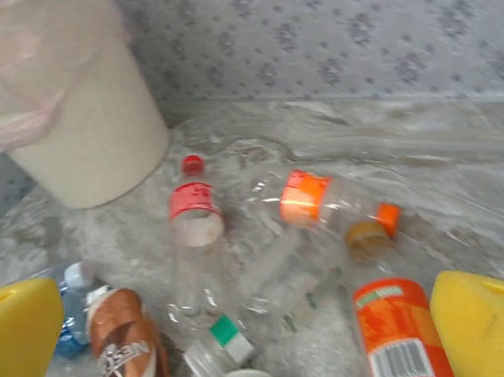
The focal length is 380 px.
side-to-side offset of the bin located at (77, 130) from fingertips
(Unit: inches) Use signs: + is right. -8.3
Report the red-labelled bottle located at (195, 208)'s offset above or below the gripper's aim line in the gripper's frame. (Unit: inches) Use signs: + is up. -6.4
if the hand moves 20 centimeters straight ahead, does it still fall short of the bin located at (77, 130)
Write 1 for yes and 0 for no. 1
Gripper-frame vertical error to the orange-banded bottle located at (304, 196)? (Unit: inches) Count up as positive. -5.3
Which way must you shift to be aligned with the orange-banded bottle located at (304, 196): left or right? right
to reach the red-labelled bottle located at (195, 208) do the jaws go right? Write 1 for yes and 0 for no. 0
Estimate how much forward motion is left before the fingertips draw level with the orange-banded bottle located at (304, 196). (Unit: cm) 25.8
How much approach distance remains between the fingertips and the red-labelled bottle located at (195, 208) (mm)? 280
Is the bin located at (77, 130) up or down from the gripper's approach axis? down
